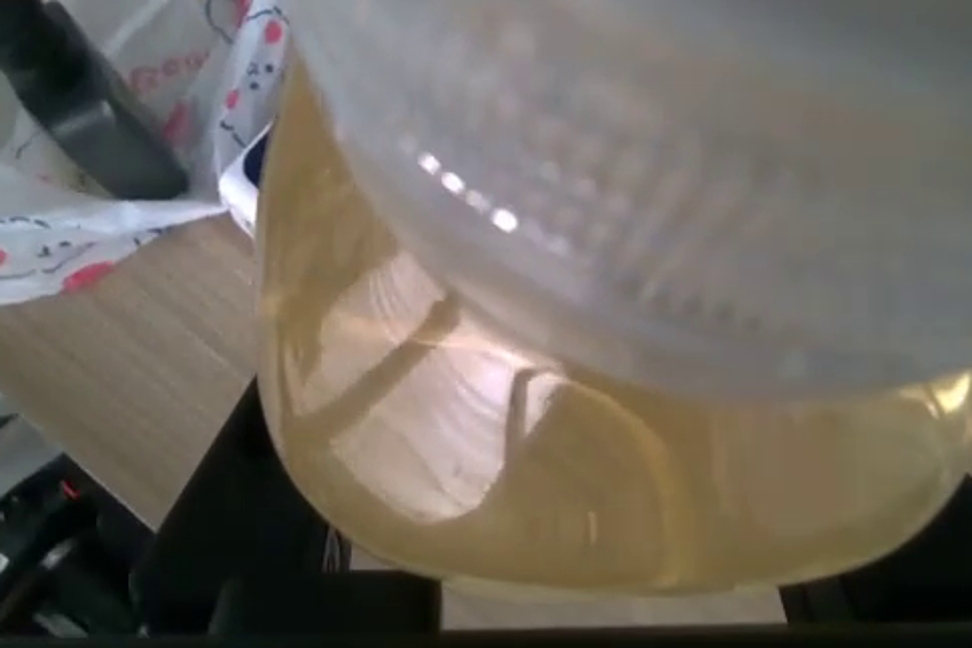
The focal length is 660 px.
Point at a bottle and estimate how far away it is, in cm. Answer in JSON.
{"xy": [25, 33], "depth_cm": 26.3}
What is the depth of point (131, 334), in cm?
34.8
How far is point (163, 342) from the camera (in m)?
0.349
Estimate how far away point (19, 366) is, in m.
0.338
